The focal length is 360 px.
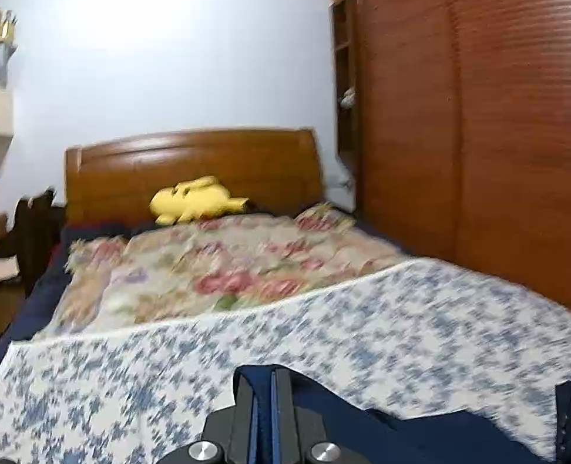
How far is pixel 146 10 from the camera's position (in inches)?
66.80

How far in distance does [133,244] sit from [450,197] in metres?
1.304

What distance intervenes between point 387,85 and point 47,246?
5.438 feet

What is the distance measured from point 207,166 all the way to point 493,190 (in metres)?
1.393

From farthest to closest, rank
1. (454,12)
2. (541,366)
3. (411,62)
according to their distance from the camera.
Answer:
(411,62)
(454,12)
(541,366)

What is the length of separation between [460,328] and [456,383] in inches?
7.77

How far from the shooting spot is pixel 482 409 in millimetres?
487

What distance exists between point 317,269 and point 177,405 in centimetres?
71.6

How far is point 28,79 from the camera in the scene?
1534mm

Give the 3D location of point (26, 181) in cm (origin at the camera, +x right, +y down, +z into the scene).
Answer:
(-142.9, -35.0, 165.6)

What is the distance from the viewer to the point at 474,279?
0.929 metres

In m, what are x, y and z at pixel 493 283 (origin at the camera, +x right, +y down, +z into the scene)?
(0.586, 0.121, 0.898)

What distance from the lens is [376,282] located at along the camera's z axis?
976 mm

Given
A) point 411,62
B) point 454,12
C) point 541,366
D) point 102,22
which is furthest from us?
point 102,22

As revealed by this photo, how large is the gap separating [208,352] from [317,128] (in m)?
1.740

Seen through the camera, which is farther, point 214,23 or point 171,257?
point 214,23

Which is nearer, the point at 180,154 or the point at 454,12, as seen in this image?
the point at 454,12

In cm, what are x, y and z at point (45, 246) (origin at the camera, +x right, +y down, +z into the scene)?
(-99.5, 2.2, 128.2)

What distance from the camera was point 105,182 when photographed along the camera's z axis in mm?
1728

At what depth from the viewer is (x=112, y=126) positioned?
1781 millimetres

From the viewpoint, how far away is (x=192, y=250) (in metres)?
1.433

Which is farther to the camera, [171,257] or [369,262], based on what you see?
[171,257]

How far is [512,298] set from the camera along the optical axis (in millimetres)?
820
